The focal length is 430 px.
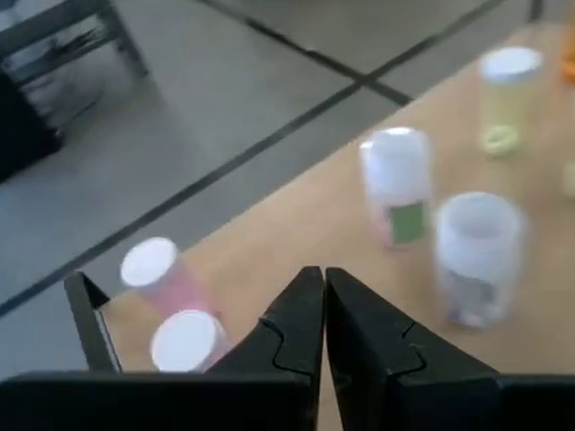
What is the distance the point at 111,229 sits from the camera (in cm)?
181.7

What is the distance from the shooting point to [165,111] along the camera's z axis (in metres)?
2.315

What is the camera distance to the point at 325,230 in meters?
0.258

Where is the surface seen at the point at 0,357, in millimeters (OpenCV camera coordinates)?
(-1028, 508, 1538)

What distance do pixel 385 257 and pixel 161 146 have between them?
2.025 meters

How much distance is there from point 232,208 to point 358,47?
114.8 cm

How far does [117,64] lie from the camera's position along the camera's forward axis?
9.342 ft

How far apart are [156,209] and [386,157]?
172.3cm

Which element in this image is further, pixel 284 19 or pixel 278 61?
pixel 284 19

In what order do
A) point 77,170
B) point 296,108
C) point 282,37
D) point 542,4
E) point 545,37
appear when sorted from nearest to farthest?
point 545,37 < point 542,4 < point 296,108 < point 77,170 < point 282,37

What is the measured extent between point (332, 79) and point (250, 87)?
0.434 metres

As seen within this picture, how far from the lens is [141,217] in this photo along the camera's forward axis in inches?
71.39

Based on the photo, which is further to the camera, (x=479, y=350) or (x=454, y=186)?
(x=454, y=186)

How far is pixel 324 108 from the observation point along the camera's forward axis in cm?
195.3

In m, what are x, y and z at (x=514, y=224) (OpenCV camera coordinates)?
(0.085, 0.003, 0.160)

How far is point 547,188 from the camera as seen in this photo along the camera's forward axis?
236 millimetres

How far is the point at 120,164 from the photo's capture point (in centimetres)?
210.4

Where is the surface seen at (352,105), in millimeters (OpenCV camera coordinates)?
(288, -490, 1919)

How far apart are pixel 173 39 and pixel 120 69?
40.7 cm

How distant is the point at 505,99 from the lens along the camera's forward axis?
23.5 cm

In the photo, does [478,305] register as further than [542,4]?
No

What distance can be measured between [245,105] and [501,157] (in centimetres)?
197.9

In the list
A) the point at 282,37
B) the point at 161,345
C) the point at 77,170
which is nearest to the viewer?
the point at 161,345
